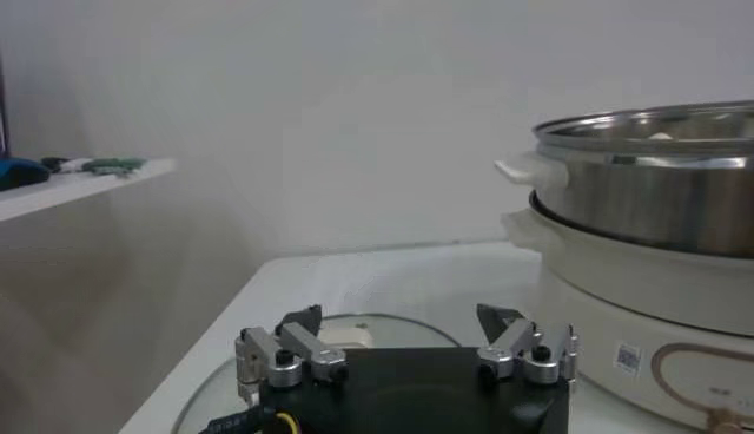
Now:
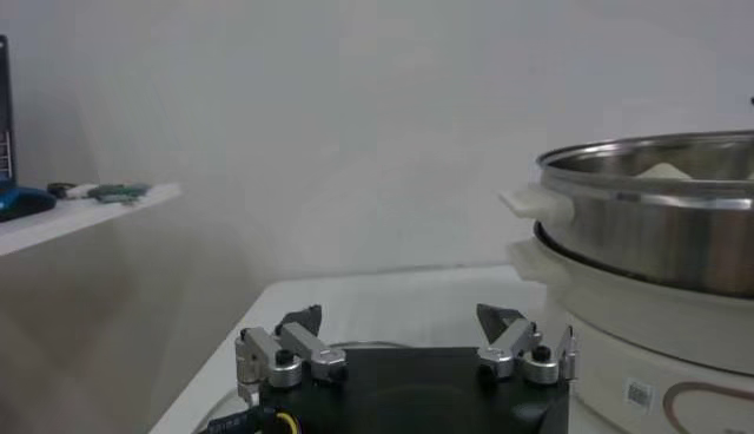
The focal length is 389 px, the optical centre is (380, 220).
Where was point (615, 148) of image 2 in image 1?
[612, 120]
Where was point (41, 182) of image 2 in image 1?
[35, 156]
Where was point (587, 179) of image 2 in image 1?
[582, 144]
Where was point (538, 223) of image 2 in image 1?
[534, 194]
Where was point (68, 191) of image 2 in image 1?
[63, 165]
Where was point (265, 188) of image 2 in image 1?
[261, 164]
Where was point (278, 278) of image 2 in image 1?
[275, 255]
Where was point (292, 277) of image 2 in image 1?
[289, 254]
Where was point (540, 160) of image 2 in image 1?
[536, 130]
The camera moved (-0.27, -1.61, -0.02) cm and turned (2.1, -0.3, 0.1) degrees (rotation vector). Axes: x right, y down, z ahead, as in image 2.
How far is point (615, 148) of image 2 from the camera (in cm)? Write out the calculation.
In image 1: (612, 120)
Lens distortion: small
With the camera's turn undone = (612, 120) rotated by (-2.1, 0.3, -0.1) degrees = (613, 134)
Shift in y = 134 - 148 = -14 px
Pixels from centre = 134 - 220 = -86 px
Depth = (focal length * move down - pixels from centre * move ahead) / shift = (389 * (-1.61) - (-86) * (-0.02)) / (-14) = (-626.29 - 1.72) / (-14) = -628.01 / (-14) = 44.9 cm
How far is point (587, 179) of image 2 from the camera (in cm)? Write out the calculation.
In image 1: (582, 144)
Lens distortion: small
With the camera's turn undone = (582, 144) rotated by (-2.1, 0.3, -0.1) degrees = (583, 158)
Shift in y = 158 - 179 = -21 px
Pixels from centre = 158 - 220 = -62 px
Depth = (focal length * move down - pixels from centre * move ahead) / shift = (389 * (-1.61) - (-62) * (-0.02)) / (-21) = (-626.29 - 1.24) / (-21) = -627.53 / (-21) = 29.9 cm
